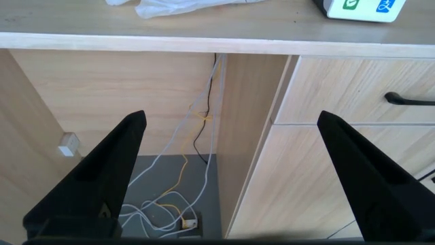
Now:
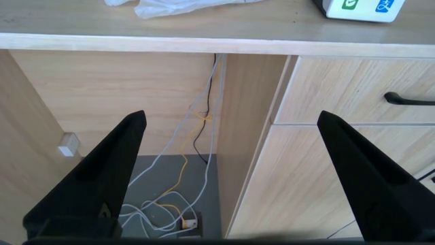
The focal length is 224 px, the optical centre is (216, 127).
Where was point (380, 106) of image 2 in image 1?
[381, 106]
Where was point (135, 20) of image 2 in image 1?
[136, 19]
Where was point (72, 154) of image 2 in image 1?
[72, 153]
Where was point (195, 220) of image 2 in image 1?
[195, 220]
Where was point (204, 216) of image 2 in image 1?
[204, 216]
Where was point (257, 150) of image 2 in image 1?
[258, 150]
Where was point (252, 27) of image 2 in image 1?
[253, 27]
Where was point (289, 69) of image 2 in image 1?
[289, 68]
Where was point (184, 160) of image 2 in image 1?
[184, 160]
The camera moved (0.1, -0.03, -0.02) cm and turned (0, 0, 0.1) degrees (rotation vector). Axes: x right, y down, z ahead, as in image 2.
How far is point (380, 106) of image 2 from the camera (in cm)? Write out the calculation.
Match in image 1: (381, 106)
Lens distortion: small
Corrected for the turn = (381, 106) rotated by (0, 0, -0.1) degrees = (381, 106)
Parallax in x = 381 - 380 = 1 px, too small to triangulate
Depth by eye ≈ 39.2 cm
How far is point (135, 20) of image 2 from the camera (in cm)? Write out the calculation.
Match in image 1: (136, 19)
Lens distortion: small
Corrected for the turn = (136, 19) rotated by (0, 0, -0.1) degrees = (136, 19)
Parallax in x = 136 - 135 = 1 px, too small to triangulate
Depth by eye ≈ 27.9 cm
